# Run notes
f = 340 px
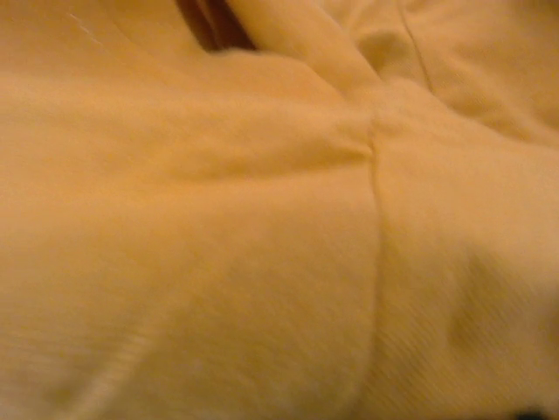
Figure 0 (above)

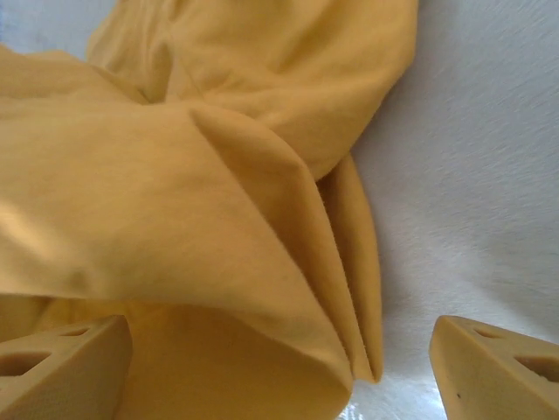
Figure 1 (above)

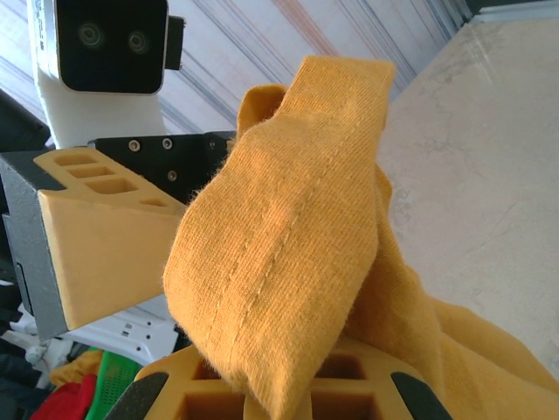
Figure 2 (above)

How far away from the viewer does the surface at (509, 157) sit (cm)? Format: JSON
{"estimate_cm": 44.3}

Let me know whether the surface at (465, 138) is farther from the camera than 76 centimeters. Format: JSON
{"estimate": false}

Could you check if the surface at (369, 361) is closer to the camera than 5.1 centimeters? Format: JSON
{"estimate": false}

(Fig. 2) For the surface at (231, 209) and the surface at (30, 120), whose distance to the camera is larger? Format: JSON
{"estimate": "surface at (30, 120)"}

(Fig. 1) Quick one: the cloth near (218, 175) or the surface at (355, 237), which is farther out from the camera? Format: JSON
{"estimate": "surface at (355, 237)"}

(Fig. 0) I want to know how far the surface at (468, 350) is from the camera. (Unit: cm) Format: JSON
{"estimate_cm": 9.4}

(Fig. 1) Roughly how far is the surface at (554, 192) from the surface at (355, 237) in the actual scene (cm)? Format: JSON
{"estimate_cm": 5.9}

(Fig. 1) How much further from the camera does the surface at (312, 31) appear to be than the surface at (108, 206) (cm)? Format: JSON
{"estimate_cm": 4.5}

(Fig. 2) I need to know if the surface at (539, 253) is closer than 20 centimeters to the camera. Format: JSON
{"estimate": false}

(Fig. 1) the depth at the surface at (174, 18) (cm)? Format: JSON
{"estimate_cm": 16.0}

